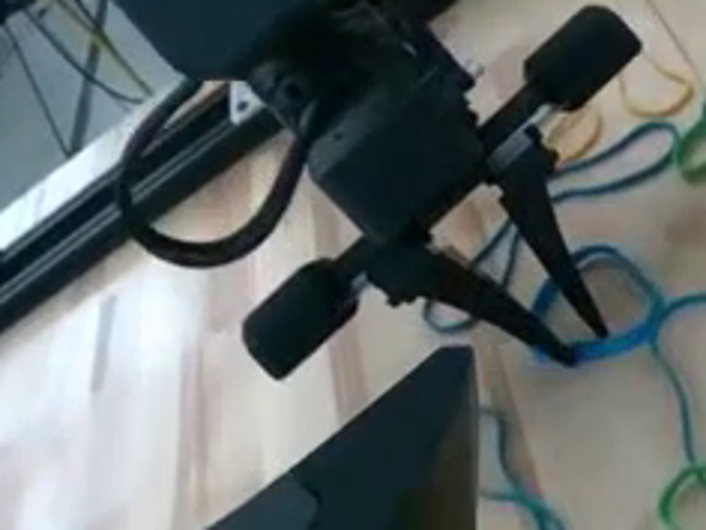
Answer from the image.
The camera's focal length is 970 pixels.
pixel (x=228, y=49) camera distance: 11.7 inches
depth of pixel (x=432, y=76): 12.1 inches
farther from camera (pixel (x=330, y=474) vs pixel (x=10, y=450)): pixel (x=10, y=450)
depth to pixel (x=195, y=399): 21.5 inches
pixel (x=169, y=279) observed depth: 25.2 inches
